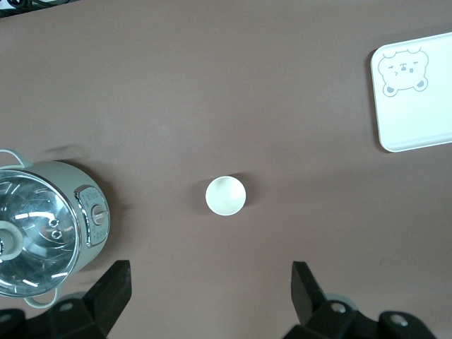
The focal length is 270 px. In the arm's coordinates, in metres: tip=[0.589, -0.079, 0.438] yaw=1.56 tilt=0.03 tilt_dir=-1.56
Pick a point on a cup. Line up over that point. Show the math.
Cup: at (224, 193)
Going straight down, the gripper lands at: (229, 185)
Offset right in the picture ≈ -0.010 m
Offset up in the picture ≈ -0.018 m
Picture right, in the arm's axes = (cos(yaw), sin(yaw)) = (cos(1.56), sin(1.56)) = (0.011, 1.000)
Picture up, in the arm's axes = (-sin(yaw), cos(yaw)) = (-1.000, 0.011)
Move = offset right * picture right + offset up * picture up = -0.010 * (0.011, 1.000) + (-0.018) * (-1.000, 0.011) = (0.018, -0.010) m
New position = tip + move = (0.589, -0.079) + (0.018, -0.010) = (0.607, -0.089) m
Distance to move = sqrt(0.018^2 + (-0.010)^2) = 0.021 m
Lined up before the move (within 0.02 m)? 0.021 >= 0.02, so no
